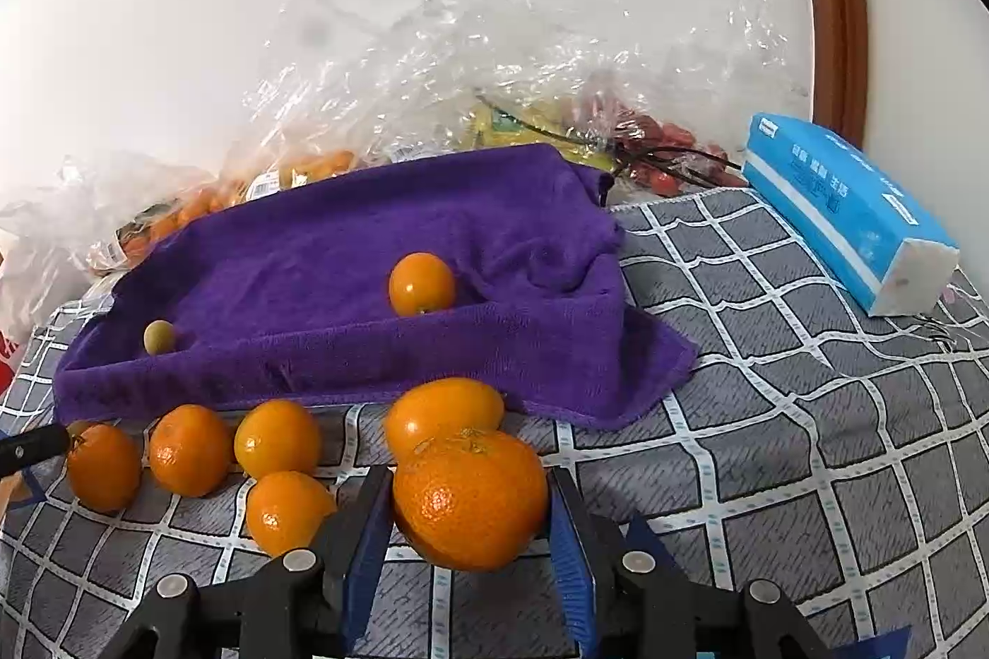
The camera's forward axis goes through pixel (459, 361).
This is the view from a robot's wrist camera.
(1) Please provide the camera-relative position of the blue tissue pack as an (x, y, z) triple in meters, using the convention x right, y down, z forward.
Solution: (0.205, -0.109, 0.175)
